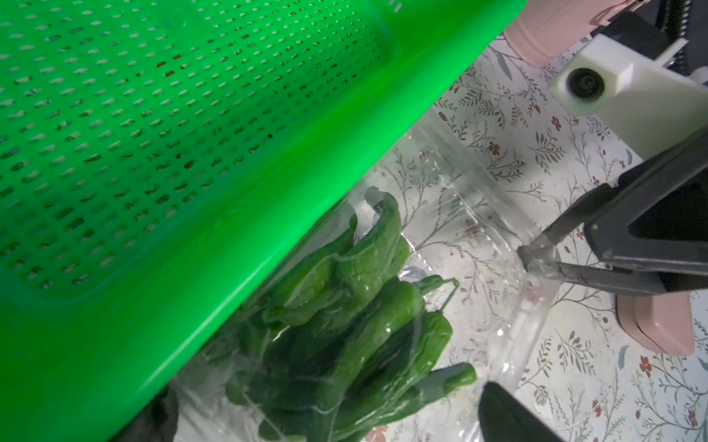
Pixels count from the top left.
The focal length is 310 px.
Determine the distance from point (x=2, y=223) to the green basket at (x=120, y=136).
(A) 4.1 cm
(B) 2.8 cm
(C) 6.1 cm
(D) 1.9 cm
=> (C) 6.1 cm
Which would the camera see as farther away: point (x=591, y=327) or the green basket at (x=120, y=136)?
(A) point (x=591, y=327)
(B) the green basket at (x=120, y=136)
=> (A) point (x=591, y=327)
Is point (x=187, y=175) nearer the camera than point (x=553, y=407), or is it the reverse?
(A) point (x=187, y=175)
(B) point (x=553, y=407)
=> (A) point (x=187, y=175)
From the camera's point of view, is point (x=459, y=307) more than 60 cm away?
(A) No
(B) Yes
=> (A) No
